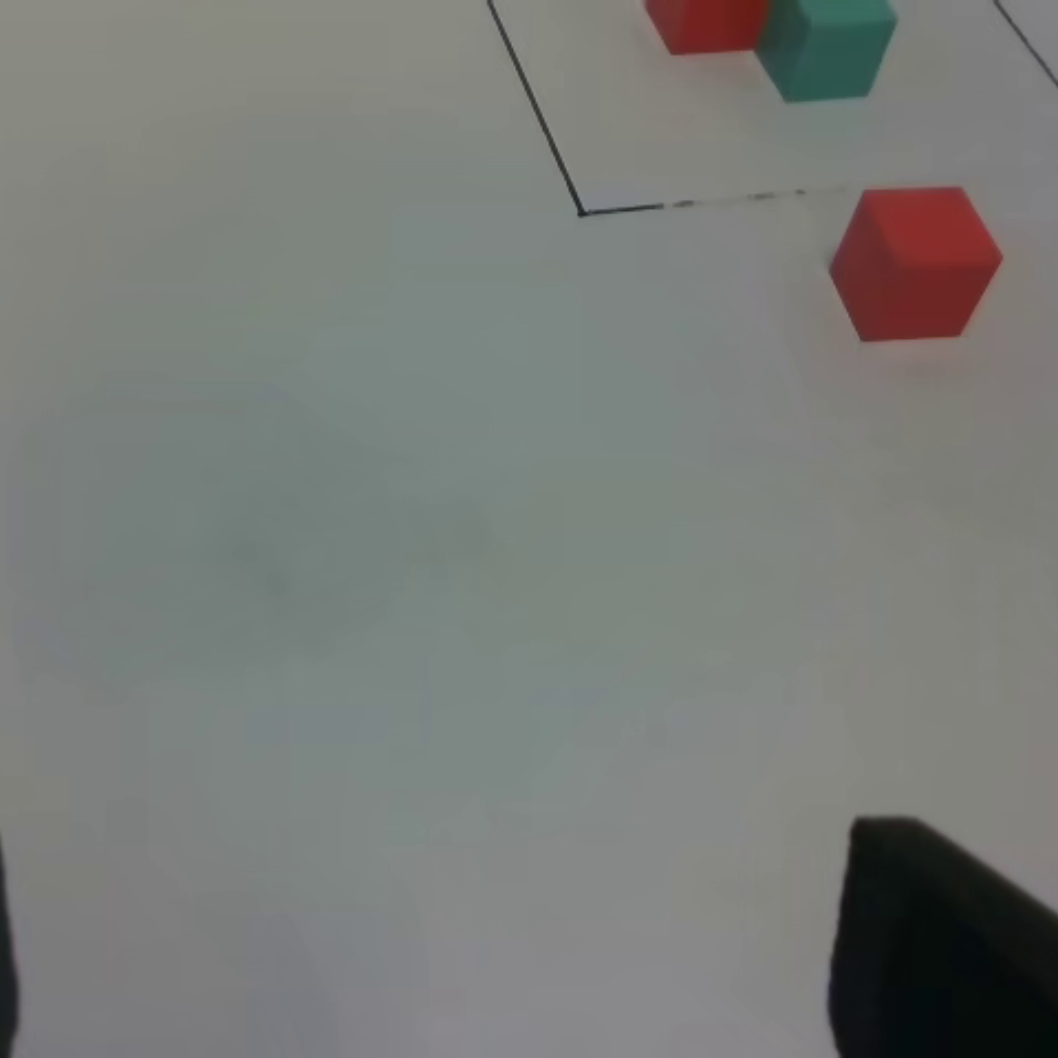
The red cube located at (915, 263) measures 5.9 centimetres across.
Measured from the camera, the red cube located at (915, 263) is 47.5 centimetres away.
